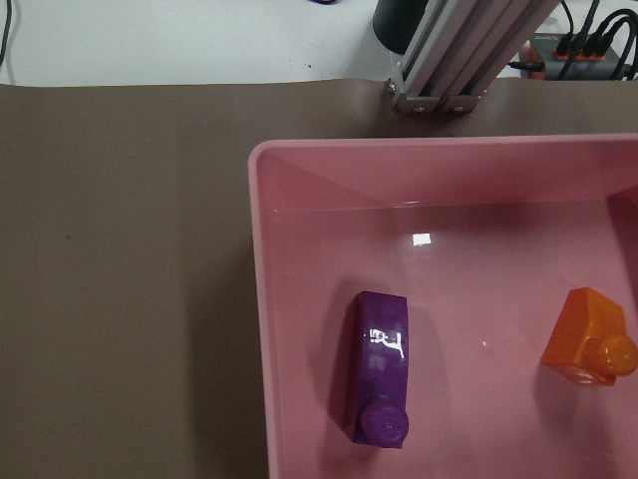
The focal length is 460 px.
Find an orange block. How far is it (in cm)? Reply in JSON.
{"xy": [590, 349], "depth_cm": 30.4}
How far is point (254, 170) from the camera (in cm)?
24.3
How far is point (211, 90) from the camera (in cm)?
36.2
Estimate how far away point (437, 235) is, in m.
0.356
